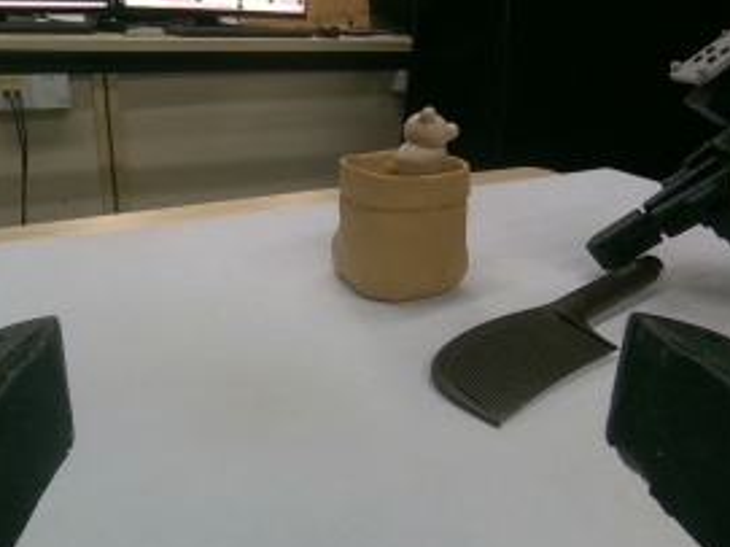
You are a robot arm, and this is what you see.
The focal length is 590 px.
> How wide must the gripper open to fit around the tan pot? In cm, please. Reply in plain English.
Looks like 7.3 centimetres.
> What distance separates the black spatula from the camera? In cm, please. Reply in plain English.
Roughly 29.8 centimetres.
